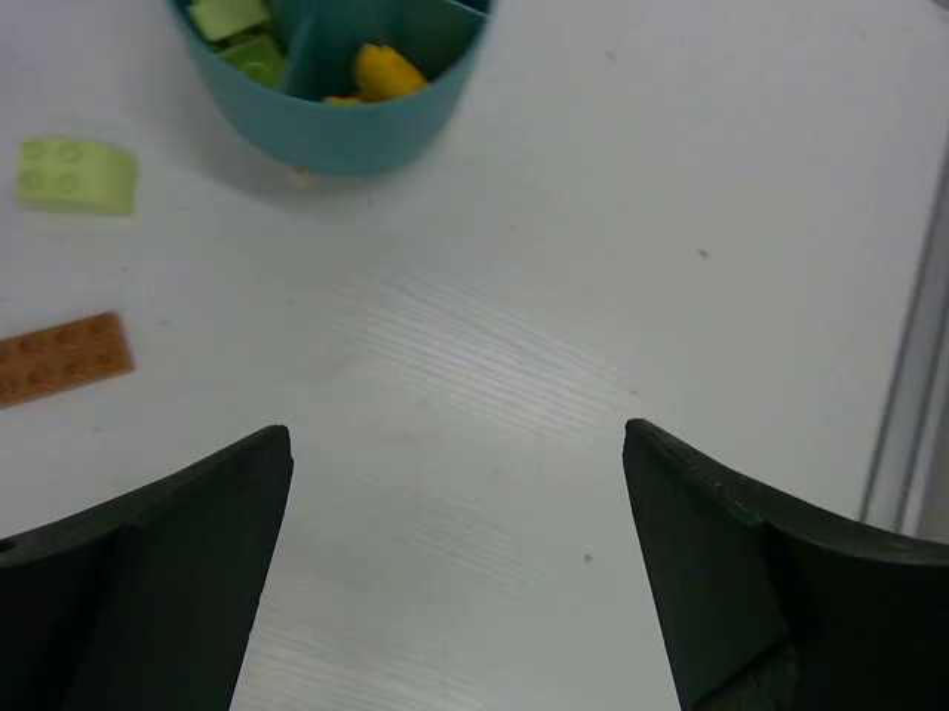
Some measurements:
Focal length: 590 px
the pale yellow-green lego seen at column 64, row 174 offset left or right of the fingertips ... left 201 mm
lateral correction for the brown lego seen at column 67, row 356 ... left
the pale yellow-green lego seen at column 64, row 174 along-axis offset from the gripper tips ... 178 mm
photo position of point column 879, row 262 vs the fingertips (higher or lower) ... higher
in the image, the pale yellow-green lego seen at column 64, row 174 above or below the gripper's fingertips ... above
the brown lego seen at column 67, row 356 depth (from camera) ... 290 mm
